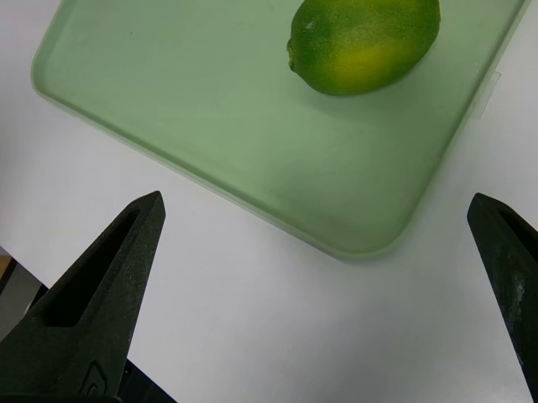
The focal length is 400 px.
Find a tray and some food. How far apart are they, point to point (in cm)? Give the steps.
Tray: pixel (166, 68), depth ≈ 32.7 cm
Food: pixel (360, 40), depth ≈ 20.8 cm
Gap in the image plane ≈ 13.9 cm
Depth gap = 32.7 - 20.8 = 11.9 cm
Total distance = sqrt(gap in the image plane^2 + depth gap^2) = sqrt(13.9^2 + 11.9^2) = 18.3 cm
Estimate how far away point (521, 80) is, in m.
0.230
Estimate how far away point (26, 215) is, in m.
0.364
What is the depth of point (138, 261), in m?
0.099
